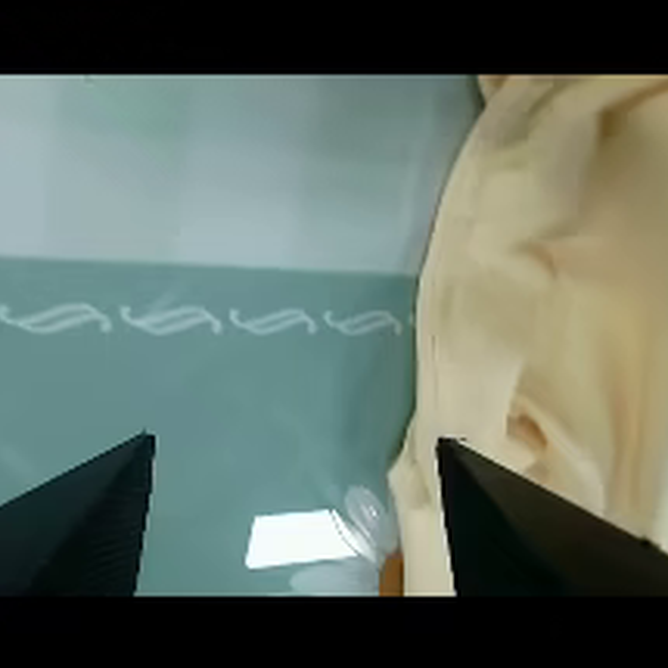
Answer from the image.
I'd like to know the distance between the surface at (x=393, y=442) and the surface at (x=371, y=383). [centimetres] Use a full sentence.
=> The actual distance between the surface at (x=393, y=442) and the surface at (x=371, y=383) is close to 2.9 centimetres.
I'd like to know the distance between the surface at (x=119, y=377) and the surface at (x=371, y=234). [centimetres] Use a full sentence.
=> The actual distance between the surface at (x=119, y=377) and the surface at (x=371, y=234) is close to 10.1 centimetres.
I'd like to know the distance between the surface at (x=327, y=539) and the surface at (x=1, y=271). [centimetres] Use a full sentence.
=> The actual distance between the surface at (x=327, y=539) and the surface at (x=1, y=271) is close to 15.7 centimetres.
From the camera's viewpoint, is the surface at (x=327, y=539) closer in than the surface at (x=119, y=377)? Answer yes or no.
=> No
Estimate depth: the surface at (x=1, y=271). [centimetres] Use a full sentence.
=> The photo places the surface at (x=1, y=271) at a depth of 21.5 centimetres.
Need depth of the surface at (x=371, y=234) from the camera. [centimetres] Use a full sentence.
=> The surface at (x=371, y=234) lies at roughly 26.9 centimetres from the camera.
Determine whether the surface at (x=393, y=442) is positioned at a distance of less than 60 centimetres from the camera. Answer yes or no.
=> Yes
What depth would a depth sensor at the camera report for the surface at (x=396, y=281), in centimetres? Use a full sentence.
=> The camera is separated from the surface at (x=396, y=281) by 27.8 centimetres.
